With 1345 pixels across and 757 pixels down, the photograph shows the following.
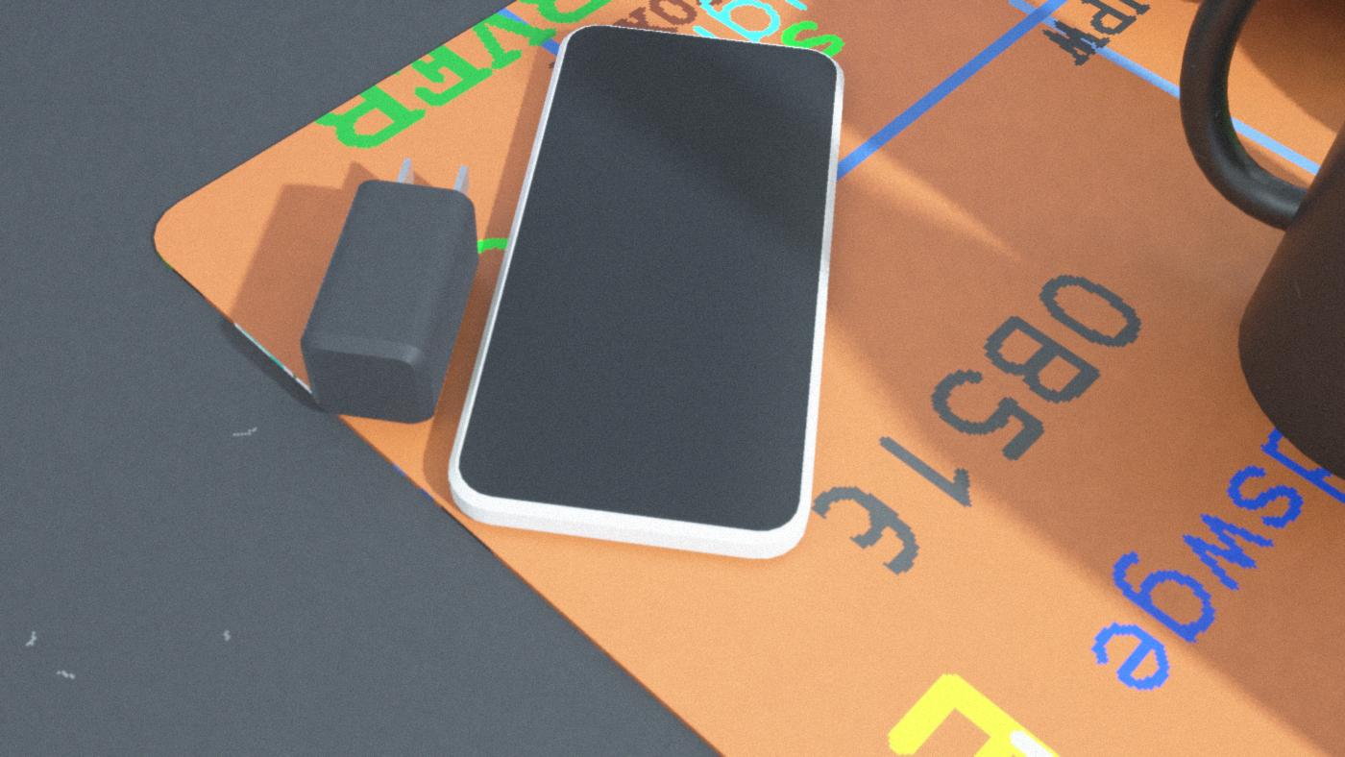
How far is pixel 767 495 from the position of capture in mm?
291

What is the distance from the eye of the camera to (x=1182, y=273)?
344mm

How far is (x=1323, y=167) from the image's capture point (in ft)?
0.973

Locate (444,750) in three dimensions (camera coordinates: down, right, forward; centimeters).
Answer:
(6.6, -4.1, 26.6)

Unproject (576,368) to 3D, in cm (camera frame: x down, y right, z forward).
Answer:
(-0.2, -2.0, 30.8)

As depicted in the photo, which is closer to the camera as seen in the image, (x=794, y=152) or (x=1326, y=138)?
(x=794, y=152)

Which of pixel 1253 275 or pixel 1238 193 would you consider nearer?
pixel 1238 193

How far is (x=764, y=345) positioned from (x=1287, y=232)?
112 mm

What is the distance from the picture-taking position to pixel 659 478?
292mm

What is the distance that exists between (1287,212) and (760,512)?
0.434 ft

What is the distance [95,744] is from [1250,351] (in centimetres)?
24.4

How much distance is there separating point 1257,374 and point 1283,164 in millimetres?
75

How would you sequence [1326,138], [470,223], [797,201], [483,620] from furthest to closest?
1. [1326,138]
2. [797,201]
3. [470,223]
4. [483,620]

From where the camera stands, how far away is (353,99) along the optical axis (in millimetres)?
368

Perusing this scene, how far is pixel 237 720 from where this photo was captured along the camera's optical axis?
0.879 ft

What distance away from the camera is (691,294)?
1.057 ft

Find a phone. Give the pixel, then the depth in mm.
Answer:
(661, 299), 321 mm

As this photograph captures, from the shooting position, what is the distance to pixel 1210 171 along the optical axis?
325 millimetres
